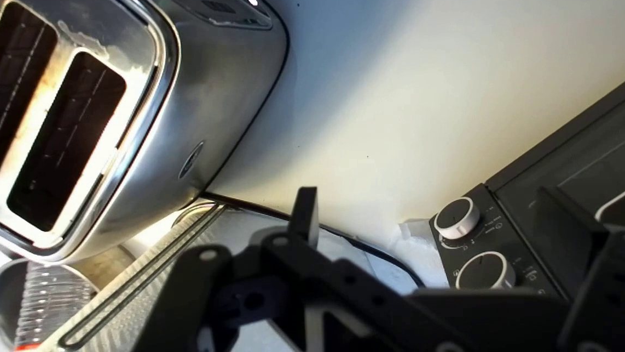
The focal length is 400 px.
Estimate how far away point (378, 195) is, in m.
0.442
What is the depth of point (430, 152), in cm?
42.1
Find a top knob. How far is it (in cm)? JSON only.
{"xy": [457, 218], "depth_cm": 35.6}
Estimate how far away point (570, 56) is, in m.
0.375
